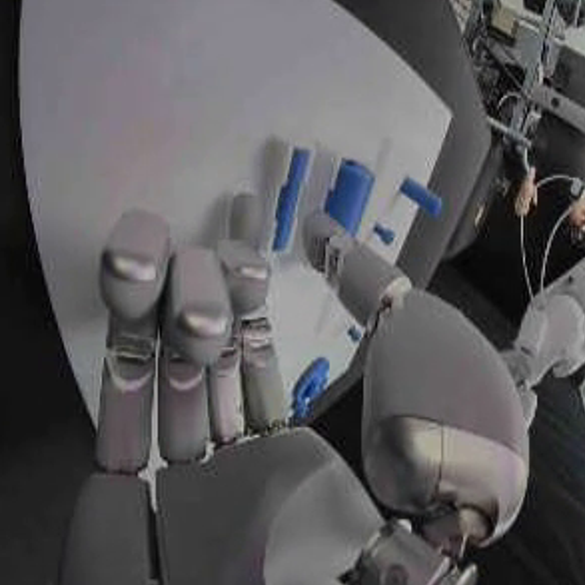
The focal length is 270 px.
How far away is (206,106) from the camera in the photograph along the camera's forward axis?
0.10 metres

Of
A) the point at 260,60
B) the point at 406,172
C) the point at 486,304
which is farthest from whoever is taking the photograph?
the point at 486,304

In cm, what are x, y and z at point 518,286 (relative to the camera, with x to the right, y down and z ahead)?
(241.9, -2.1, 227.5)

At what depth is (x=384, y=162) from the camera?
0.693 ft

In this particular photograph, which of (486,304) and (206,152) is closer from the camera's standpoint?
(206,152)

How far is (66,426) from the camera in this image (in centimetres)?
12.6

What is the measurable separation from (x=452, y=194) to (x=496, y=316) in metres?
2.50

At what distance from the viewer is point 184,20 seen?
0.07 metres

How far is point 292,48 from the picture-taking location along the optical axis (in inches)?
4.27

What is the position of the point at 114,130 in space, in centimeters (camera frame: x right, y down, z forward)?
(-6.6, -4.8, 7.9)

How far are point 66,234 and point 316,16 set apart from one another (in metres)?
0.14

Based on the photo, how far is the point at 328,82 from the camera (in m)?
0.13

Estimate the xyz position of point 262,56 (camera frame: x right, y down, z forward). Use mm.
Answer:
(-13, -85, 102)

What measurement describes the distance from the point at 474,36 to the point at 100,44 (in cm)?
147.4

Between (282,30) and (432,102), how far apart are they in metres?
0.20

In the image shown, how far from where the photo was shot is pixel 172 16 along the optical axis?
7.1 centimetres

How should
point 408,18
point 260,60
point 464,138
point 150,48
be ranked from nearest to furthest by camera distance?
point 150,48 → point 260,60 → point 408,18 → point 464,138

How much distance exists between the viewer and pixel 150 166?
9.6 cm

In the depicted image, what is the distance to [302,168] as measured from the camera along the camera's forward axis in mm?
138

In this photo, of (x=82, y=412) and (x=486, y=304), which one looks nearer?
(x=82, y=412)

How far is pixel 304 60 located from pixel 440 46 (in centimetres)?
17.5

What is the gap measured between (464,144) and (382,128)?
30.5cm

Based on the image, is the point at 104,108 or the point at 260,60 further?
the point at 260,60
